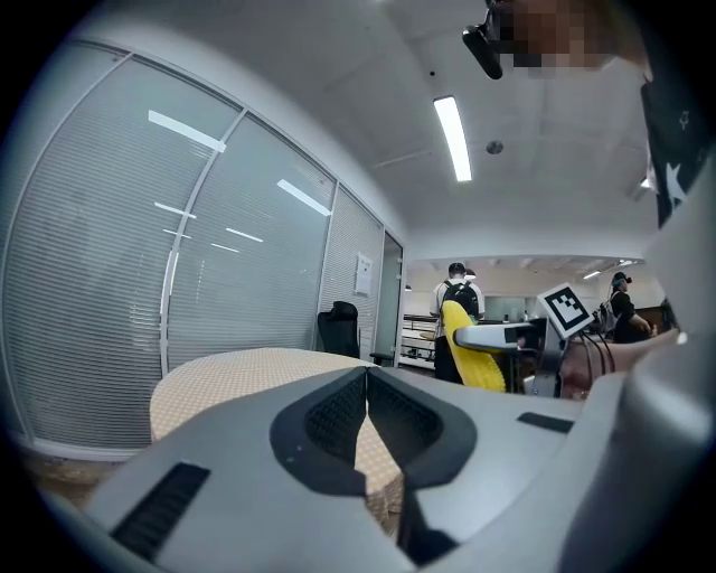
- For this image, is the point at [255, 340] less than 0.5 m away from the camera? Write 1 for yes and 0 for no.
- 0
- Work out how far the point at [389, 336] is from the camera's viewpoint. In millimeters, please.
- It's about 2946 mm away.
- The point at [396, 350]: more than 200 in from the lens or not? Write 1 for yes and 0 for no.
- 0
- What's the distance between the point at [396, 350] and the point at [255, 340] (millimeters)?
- It comes to 2523 mm.
